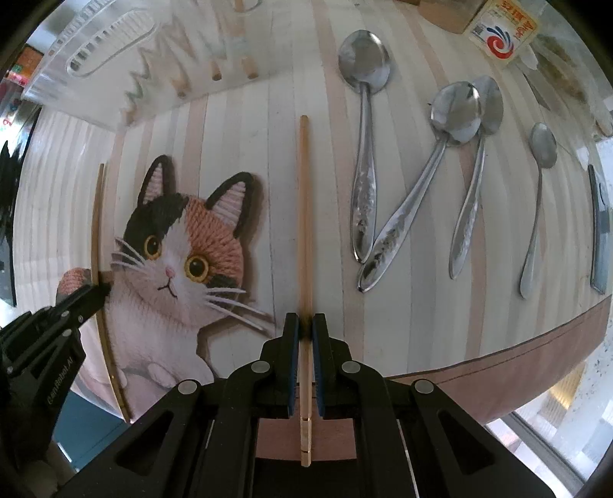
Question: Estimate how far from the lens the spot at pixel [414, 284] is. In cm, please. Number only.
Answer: 11.8

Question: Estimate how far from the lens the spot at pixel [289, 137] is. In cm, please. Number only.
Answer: 12.5

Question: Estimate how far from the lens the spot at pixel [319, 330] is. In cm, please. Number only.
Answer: 10.6

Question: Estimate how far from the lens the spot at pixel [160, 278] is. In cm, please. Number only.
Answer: 13.7

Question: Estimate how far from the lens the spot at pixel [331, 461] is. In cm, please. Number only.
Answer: 12.9

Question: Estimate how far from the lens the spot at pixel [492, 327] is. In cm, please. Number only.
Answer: 11.3

